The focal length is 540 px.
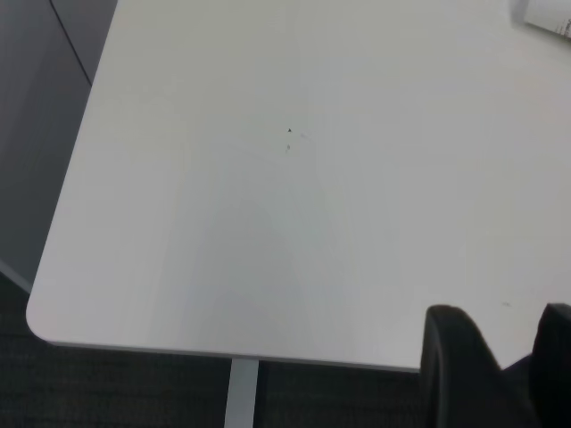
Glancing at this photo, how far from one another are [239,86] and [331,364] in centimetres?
31.8

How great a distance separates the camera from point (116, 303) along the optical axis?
501 millimetres

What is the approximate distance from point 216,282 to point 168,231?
0.072 meters

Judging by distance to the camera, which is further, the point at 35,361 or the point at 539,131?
the point at 35,361

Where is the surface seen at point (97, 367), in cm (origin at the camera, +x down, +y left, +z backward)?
(35.9, 47.2, -134.2)

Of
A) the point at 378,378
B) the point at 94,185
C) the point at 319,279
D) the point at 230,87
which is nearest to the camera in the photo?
the point at 319,279

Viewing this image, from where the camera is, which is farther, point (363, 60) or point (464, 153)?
point (363, 60)

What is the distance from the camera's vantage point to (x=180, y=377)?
4.350 ft

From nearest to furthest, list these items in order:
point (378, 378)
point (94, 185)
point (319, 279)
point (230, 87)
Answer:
point (319, 279), point (94, 185), point (230, 87), point (378, 378)

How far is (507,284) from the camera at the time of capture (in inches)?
19.97

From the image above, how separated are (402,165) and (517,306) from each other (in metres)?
0.174

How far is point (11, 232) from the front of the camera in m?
0.926

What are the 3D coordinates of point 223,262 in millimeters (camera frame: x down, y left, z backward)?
(40, 65, -518)

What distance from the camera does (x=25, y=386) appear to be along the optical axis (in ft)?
4.344

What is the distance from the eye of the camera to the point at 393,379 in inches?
52.05

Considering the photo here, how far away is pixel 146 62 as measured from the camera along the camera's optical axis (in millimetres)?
623

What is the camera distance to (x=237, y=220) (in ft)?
1.762

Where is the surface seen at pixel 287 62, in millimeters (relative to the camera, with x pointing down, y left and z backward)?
(-180, 4, -622)

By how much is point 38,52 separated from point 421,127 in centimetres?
70.6

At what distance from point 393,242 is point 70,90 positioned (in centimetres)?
82.0

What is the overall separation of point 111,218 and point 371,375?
957 mm

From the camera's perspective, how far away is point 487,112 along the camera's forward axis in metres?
0.591

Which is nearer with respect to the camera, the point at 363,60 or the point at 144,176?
the point at 144,176
